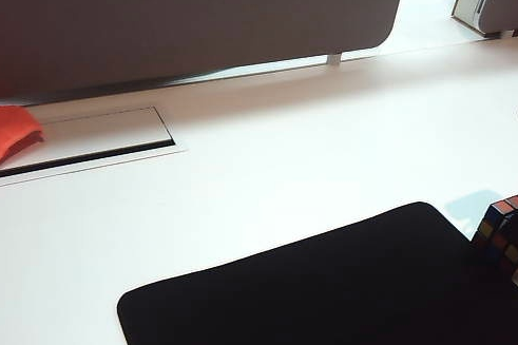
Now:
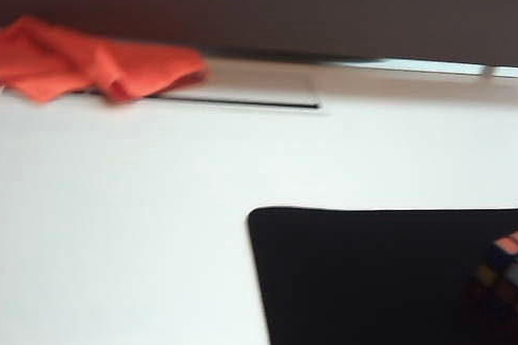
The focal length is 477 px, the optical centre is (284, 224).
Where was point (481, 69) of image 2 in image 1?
[327, 57]
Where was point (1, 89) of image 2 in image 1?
out of view
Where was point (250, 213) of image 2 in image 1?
[119, 301]
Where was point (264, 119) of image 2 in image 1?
[117, 173]
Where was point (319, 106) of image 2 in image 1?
[173, 140]
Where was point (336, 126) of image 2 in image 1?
[194, 162]
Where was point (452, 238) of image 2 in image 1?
[322, 267]
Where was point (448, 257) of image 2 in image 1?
[322, 290]
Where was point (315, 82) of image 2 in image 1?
[166, 111]
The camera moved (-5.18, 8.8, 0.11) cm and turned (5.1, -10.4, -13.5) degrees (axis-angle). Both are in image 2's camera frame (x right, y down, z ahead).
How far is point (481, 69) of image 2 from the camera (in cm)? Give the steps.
In image 1: (327, 57)
Lens distortion: small
Corrected for the turn = (327, 57) rotated by (-5.1, 10.4, 13.5) degrees = (448, 122)
Shift in y = 122 - 69 = 53 px
Pixels from centre = 122 - 224 = -102 px
Depth = (focal length * move down - pixels from centre * move ahead) / shift = (477 * 8.8 - (-102) * 0.11) / 53 = (4197.6 - (-11.22)) / 53 = 4208.82 / 53 = 79.4 cm
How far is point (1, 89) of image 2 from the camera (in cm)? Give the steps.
In image 1: out of view, so can't triangulate
Estimated depth ≈ 54.4 cm
